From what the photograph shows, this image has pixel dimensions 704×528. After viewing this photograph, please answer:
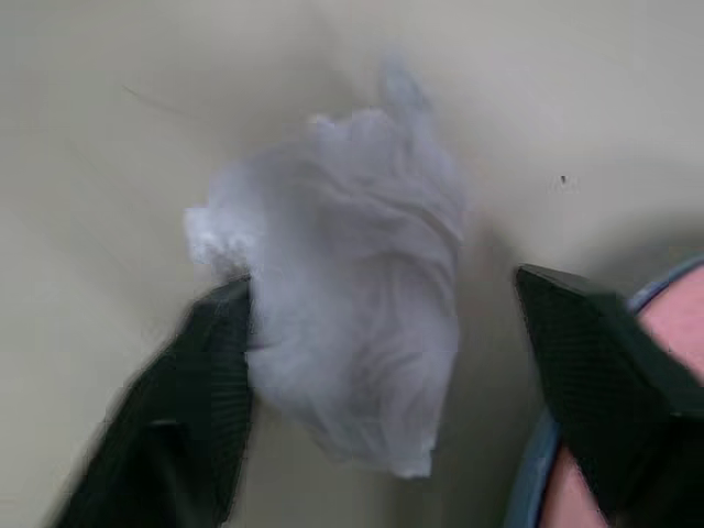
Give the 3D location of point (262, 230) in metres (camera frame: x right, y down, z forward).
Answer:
(-0.016, -0.006, 0.085)

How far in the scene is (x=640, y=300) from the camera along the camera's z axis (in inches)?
3.99

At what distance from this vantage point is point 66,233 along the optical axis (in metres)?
0.10

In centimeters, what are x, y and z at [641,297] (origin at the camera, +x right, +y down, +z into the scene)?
(7.1, 0.8, 10.2)

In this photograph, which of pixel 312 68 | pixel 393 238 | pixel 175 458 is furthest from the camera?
pixel 312 68

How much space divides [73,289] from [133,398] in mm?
48

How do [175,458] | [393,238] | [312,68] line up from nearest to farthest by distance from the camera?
1. [175,458]
2. [393,238]
3. [312,68]

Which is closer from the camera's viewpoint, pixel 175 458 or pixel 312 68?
pixel 175 458

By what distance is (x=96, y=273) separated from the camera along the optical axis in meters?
0.10

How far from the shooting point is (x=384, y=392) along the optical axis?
0.260 feet

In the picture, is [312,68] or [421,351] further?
[312,68]

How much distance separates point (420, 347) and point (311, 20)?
10.6 centimetres

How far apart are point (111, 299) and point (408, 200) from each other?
0.232 ft

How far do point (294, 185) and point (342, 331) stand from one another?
0.03m

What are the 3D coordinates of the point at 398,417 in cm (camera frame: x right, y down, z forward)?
(1.0, 2.8, 7.9)

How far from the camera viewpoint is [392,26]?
13.7cm

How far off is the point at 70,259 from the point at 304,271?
0.191ft

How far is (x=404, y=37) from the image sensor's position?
136 millimetres

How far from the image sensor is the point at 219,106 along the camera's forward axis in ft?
0.39

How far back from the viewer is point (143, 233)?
104mm

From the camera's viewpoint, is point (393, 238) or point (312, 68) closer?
point (393, 238)

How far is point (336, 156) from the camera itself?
0.09m
